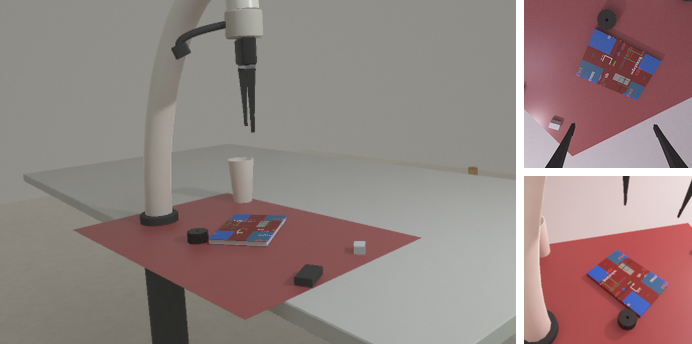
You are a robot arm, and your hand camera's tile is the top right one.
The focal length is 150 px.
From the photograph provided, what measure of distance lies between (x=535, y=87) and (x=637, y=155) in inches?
15.69

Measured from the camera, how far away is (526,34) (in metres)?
0.339

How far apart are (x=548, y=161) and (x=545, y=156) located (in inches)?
0.96

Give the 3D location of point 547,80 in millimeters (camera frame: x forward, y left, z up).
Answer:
(387, 160, 8)

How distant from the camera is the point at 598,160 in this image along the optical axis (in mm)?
514

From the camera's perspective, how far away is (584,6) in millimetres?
321

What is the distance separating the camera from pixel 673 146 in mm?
501

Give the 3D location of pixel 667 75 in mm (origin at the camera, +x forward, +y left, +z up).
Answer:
(395, -159, 22)

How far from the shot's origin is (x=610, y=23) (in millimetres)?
317

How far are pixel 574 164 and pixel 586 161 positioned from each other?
4.3 centimetres

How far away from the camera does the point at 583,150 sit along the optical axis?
0.492 meters

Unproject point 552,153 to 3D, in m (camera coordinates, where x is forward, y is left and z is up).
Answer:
(0.492, 0.186, -0.232)

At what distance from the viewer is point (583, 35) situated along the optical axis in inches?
13.58

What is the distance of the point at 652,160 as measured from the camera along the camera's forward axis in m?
0.525

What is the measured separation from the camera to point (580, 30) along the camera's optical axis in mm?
340
